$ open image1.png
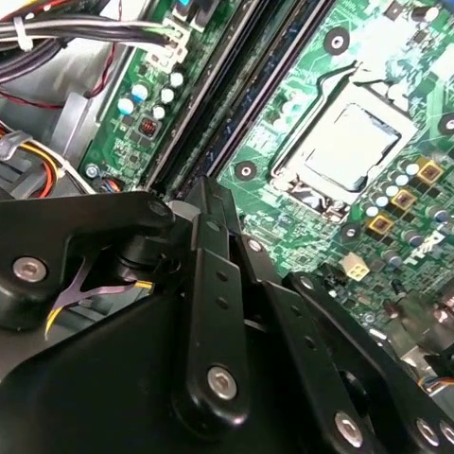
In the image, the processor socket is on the right.
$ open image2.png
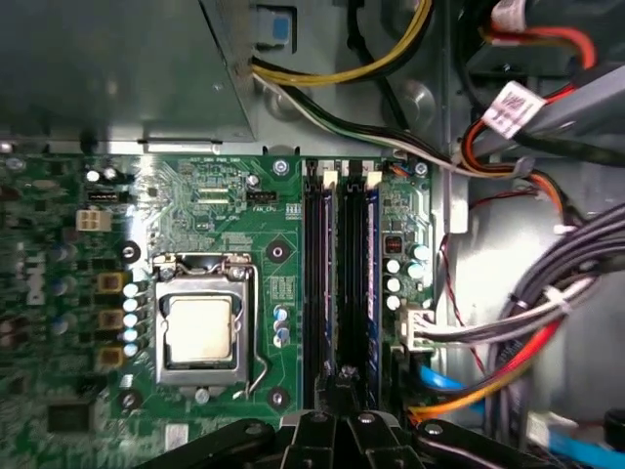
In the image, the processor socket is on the left.
